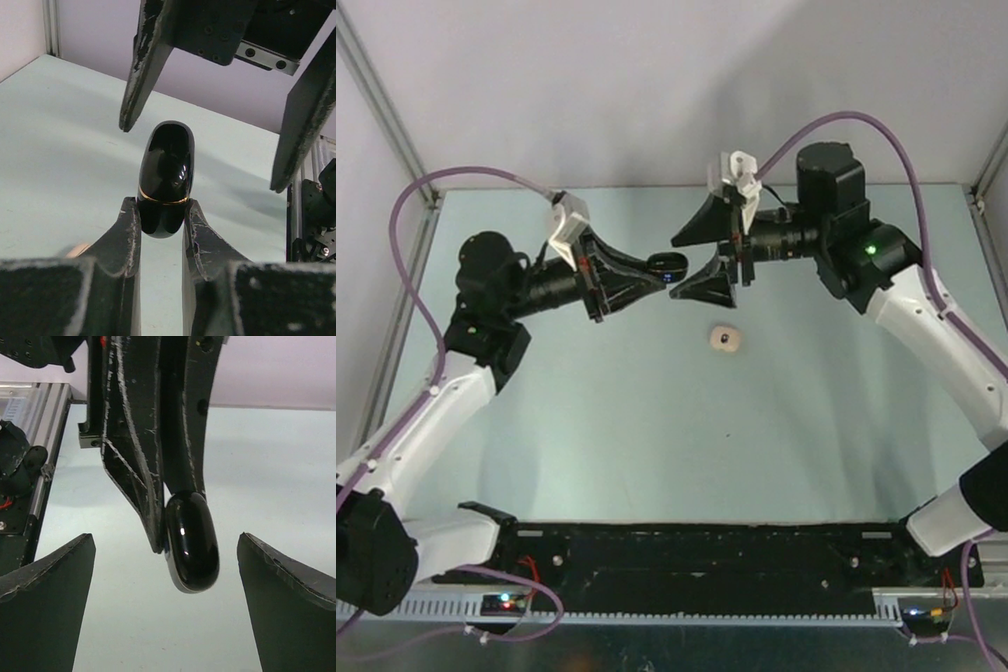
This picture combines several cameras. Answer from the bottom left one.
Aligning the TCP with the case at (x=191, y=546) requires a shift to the right.
